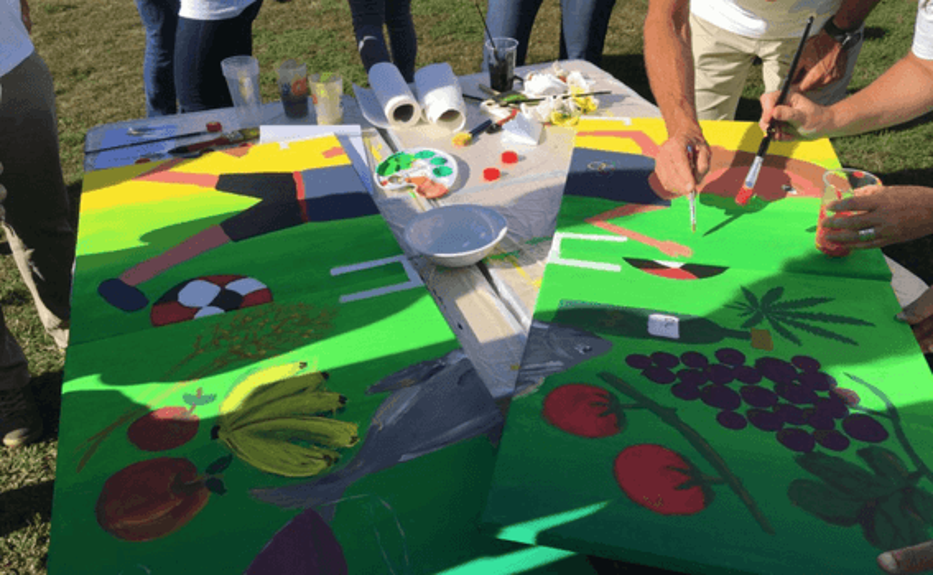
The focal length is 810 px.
So how far away from us is the khaki trousers in this picture?
Options: 7.22 m | 3.47 m | 1.66 m
Answer: 1.66 m
length the paintbrush seen at [770, 129] please
Options: 0.30 m | 1.31 m | 0.63 m | 2.73 m
Answer: 0.30 m
Estimate the camera's range to the paintbrush seen at [770, 129].
Options: 1.26 m | 1.79 m
Answer: 1.26 m
